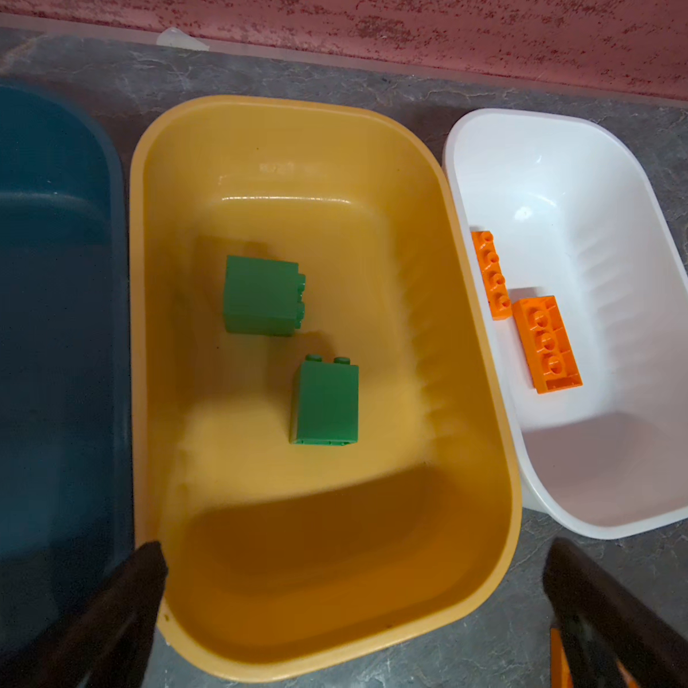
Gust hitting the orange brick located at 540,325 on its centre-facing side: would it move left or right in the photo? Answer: Right
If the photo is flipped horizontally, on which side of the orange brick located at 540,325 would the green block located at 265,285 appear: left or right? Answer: Right
